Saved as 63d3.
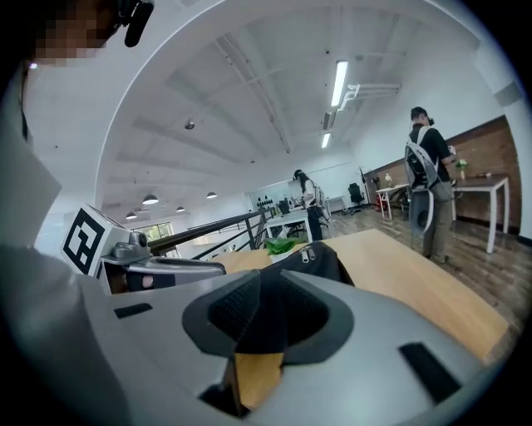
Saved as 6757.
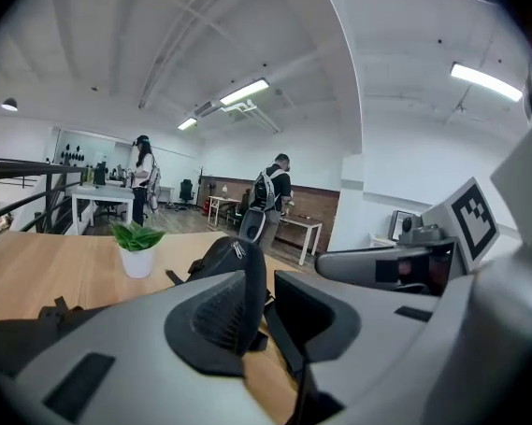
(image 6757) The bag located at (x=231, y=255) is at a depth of 0.24 m.
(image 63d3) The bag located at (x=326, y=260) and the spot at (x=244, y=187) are 6.15 m apart.
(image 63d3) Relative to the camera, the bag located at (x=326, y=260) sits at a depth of 0.20 m.
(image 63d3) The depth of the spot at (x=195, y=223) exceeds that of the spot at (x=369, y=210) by 2.46 m.
